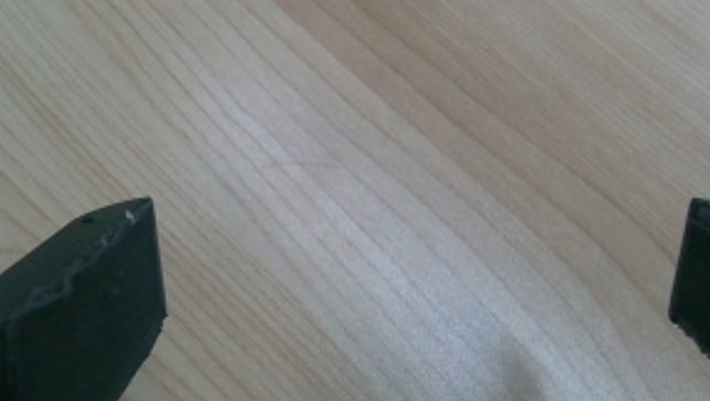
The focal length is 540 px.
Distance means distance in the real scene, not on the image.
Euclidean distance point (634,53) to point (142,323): 17.5 cm
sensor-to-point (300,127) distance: 16.1 cm
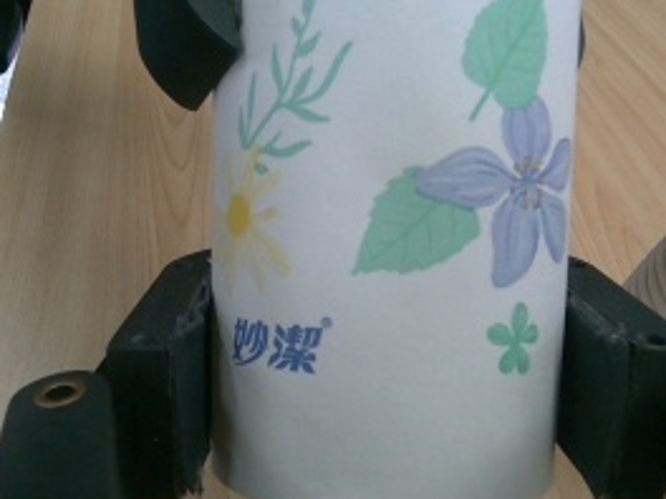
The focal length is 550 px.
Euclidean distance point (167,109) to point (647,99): 32.5 cm
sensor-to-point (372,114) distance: 6.4 cm
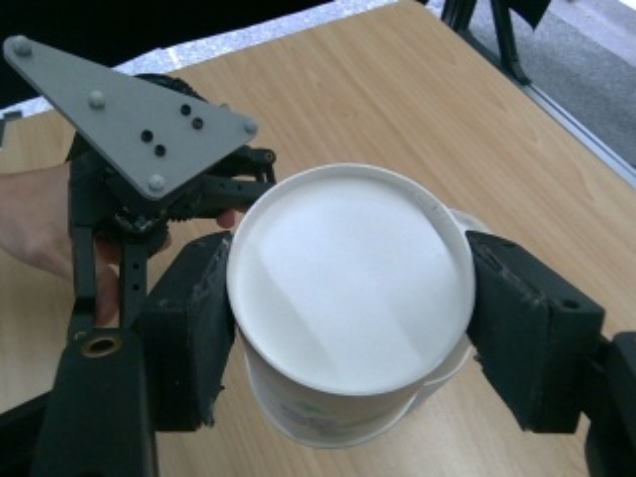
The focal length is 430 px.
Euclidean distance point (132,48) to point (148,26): 8.1 cm
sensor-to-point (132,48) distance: 121.8 cm
